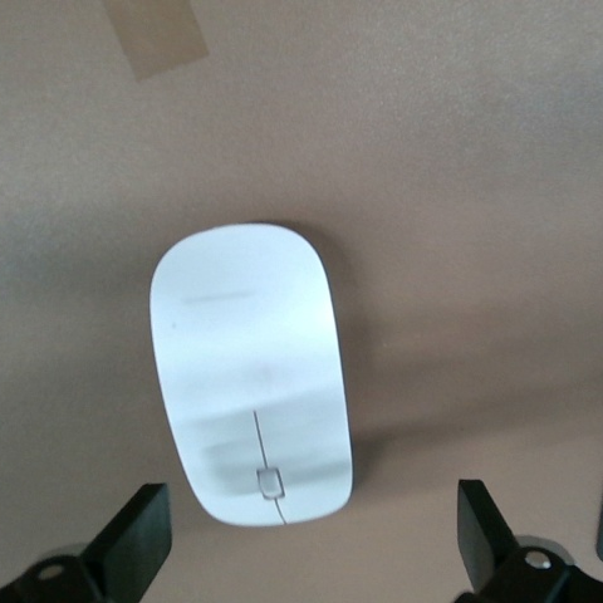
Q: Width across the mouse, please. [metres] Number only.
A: 0.059
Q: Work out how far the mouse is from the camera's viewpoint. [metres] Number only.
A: 0.157
